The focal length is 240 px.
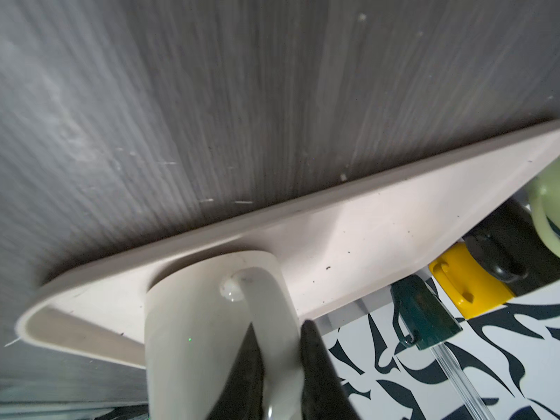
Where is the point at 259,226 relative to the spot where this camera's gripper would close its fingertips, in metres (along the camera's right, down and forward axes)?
(-0.009, -0.040, 0.012)

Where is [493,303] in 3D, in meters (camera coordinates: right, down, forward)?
(0.313, 0.128, 0.349)

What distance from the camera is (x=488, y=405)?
26.77 inches

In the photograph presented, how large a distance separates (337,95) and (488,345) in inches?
33.03

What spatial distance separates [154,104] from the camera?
0.217 ft

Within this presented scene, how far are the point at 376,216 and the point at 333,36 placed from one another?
0.446 ft

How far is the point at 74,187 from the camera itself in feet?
0.248

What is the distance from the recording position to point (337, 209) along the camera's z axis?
0.147 metres

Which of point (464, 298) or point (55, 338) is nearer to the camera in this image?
point (55, 338)

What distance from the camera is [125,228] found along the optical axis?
0.317 feet

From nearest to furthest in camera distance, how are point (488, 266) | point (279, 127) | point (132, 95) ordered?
point (132, 95)
point (279, 127)
point (488, 266)

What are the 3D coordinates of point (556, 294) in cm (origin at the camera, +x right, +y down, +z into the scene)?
(53.3, 15.3, 45.8)

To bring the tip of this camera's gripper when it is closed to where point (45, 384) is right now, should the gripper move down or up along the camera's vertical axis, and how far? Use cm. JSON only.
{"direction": "down", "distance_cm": 7.9}

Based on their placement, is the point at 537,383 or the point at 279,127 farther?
the point at 537,383

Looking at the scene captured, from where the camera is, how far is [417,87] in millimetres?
99

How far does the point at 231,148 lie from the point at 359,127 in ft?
0.189

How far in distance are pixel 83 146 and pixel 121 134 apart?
1.1 cm

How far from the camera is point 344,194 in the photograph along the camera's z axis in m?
0.119

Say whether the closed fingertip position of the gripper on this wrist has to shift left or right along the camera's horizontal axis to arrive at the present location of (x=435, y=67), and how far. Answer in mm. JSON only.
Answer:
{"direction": "right", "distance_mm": 65}

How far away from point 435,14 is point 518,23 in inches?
1.97

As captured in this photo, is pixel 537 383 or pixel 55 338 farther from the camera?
pixel 537 383

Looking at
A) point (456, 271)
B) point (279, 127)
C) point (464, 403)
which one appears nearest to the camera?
point (279, 127)

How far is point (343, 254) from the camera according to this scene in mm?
220

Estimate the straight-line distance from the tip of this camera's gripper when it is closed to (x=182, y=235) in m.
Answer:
0.057

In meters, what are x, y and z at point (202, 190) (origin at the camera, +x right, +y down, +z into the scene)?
(-0.032, -0.008, 0.097)

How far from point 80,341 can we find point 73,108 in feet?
0.415

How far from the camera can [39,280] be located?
0.328 feet
